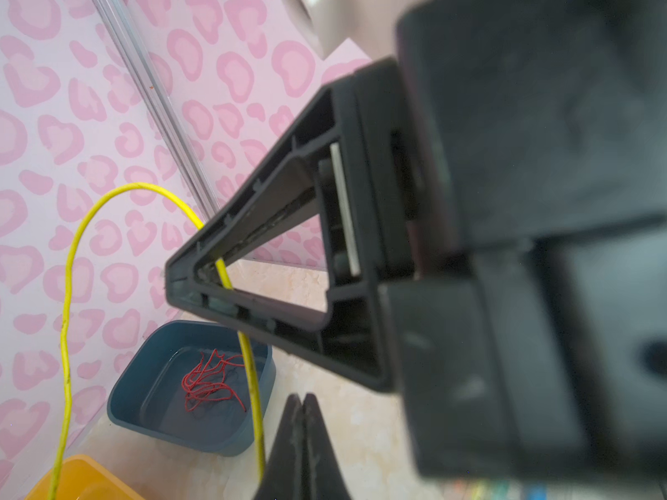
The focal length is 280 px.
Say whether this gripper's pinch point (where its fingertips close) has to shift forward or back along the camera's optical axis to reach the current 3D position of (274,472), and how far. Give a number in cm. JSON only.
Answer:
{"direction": "back", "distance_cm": 3.2}

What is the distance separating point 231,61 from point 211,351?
18.53 inches

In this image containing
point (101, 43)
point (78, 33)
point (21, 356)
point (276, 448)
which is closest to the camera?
point (276, 448)

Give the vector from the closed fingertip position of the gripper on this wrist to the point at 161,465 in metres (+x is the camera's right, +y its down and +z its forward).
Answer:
(-0.233, 0.235, 0.277)

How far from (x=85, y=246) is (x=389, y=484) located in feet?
1.827

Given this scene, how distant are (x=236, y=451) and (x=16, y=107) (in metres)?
0.537

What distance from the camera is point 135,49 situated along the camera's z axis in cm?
45.1

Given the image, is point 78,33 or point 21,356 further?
point 78,33

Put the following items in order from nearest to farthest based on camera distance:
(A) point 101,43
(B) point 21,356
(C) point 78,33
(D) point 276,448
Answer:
(D) point 276,448, (B) point 21,356, (C) point 78,33, (A) point 101,43

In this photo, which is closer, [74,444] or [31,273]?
[31,273]

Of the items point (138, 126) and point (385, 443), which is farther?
point (138, 126)

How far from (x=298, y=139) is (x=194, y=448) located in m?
0.387

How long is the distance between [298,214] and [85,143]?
0.534 m

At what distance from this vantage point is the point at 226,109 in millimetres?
504

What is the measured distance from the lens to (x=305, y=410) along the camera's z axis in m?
0.083

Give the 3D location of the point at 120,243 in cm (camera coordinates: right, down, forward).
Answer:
(-40.1, -1.1, 48.0)

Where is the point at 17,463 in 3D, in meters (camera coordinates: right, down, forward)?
(-0.472, 0.299, 0.362)

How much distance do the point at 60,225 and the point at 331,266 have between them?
543 mm

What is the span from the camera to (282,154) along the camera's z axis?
0.252 feet

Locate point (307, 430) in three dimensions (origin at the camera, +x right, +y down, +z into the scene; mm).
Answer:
(-8, 45, 75)

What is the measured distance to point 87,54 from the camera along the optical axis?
0.412m

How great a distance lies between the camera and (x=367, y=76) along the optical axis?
2.52 inches

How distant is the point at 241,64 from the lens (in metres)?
0.446

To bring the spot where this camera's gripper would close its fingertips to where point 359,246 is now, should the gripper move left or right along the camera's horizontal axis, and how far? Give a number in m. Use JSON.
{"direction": "right", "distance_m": 0.017}

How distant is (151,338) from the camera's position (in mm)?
455

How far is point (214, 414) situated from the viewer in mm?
409

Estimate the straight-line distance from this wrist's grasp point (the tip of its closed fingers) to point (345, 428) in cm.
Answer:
33.5
